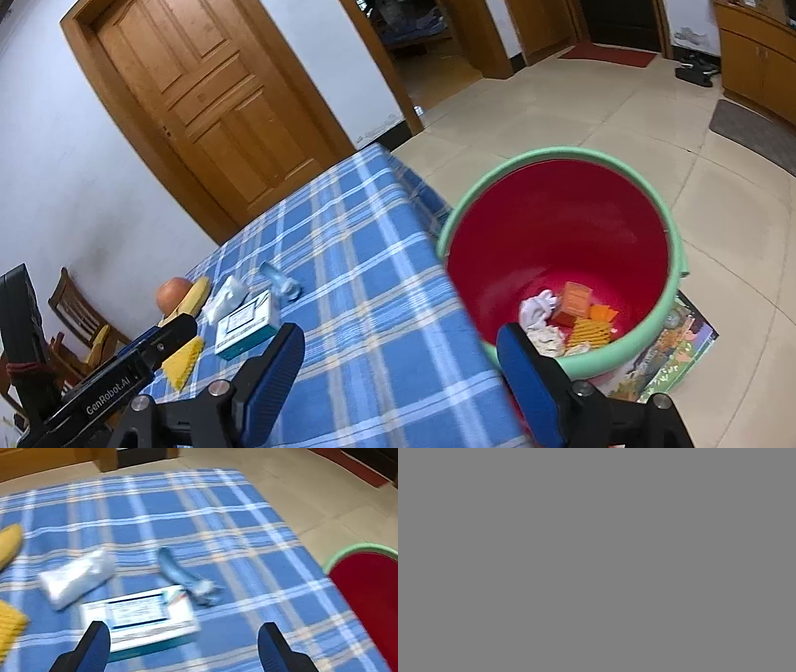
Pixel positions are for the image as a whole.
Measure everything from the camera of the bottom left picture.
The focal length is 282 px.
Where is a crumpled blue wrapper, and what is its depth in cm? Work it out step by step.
Pixel: (186, 574)
Opposite edges: (156, 556), (217, 602)
Size in the image = sqrt((217 - 156)^2 + (602 - 556)^2) = 76 px
Real size ≈ 7.2 cm
Depth = focal length * real size / size in the image = 282 * 7.2 / 76 = 26.7 cm
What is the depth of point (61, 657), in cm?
8.7
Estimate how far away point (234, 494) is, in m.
0.408
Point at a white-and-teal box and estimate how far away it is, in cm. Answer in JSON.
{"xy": [145, 619], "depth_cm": 21.8}
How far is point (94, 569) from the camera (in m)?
0.249
